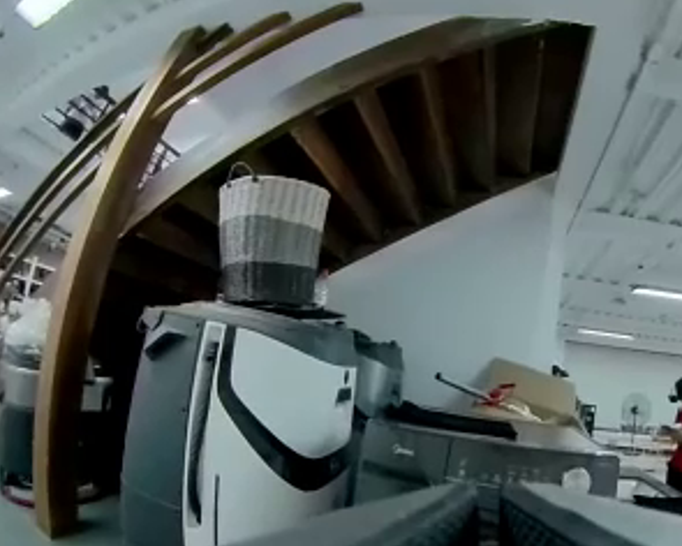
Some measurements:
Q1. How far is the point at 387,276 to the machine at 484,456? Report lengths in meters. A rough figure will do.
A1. 1.8 m.

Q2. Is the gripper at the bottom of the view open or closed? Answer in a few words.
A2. Slightly open

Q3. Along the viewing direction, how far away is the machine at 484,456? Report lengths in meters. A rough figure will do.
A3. 0.6 m.

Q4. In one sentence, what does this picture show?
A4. A large indoor space with a wooden staircase, beneath which stand a grey and white machine with a basket on top and a grey appliance with assorted items on it.

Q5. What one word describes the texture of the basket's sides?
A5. Woven

